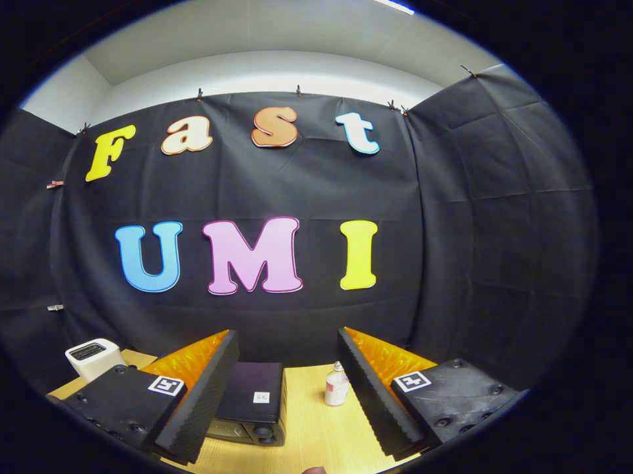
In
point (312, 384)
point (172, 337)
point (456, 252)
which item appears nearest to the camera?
point (312, 384)

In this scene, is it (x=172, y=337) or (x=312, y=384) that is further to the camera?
(x=172, y=337)

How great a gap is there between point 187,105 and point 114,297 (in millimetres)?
1170

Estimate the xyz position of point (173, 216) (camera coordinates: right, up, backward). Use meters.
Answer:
(-0.574, 0.102, -0.738)

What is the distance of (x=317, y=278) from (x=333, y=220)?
0.912 feet

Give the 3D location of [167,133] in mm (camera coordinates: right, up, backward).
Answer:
(-685, 594, -736)

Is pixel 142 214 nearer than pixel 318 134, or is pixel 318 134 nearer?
pixel 142 214

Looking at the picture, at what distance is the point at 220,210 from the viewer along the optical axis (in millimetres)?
784

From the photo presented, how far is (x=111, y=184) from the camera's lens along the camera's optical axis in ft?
2.15

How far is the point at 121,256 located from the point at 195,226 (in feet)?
1.35

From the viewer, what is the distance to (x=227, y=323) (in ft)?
2.48

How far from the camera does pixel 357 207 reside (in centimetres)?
91.1

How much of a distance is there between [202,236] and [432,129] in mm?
1309

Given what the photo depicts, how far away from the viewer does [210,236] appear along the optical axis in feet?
2.50

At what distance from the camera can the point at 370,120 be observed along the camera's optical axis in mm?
999

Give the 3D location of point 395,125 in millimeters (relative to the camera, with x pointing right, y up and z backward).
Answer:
(484, 739, -1039)

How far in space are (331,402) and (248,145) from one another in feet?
3.62

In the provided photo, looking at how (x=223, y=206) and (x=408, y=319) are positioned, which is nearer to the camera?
(x=223, y=206)

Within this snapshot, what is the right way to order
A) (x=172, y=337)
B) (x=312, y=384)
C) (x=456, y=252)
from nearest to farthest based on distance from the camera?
(x=312, y=384) < (x=172, y=337) < (x=456, y=252)

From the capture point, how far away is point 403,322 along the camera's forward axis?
94.1cm

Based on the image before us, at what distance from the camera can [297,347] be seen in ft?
2.67

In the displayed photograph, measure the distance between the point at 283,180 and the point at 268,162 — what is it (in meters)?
0.11

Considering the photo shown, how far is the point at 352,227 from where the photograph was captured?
894mm
